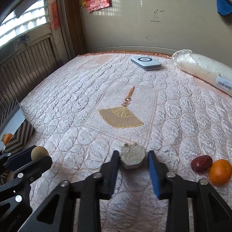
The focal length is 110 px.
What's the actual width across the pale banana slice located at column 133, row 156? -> 26 mm.
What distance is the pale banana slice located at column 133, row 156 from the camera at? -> 110 mm.
